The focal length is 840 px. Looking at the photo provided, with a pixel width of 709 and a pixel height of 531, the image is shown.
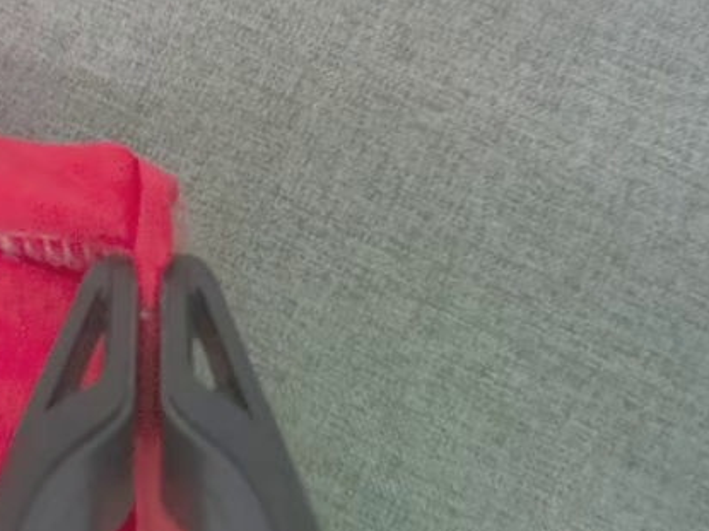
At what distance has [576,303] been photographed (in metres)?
0.157

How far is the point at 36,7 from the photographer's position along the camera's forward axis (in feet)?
0.469

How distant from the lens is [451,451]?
153 mm

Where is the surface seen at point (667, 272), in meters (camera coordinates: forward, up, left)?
(0.161, 0.000, -0.051)

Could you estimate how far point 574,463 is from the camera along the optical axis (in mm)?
156

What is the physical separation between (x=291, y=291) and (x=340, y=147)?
0.027 m

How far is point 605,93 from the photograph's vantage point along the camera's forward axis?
6.36 inches

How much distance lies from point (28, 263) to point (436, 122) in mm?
75

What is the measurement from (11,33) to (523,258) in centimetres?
9.8

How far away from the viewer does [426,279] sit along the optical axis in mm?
153

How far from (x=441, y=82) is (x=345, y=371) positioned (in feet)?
0.174

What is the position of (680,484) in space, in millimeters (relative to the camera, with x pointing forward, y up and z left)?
(159, -34, -50)

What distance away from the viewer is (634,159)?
16.1cm

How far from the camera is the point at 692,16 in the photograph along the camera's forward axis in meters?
0.167

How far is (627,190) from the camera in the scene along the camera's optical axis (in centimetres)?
16.1

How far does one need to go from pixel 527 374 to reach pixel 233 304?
49 millimetres

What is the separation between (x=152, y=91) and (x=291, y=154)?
0.027 m

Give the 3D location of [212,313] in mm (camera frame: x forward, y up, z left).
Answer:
(89, -5, 15)
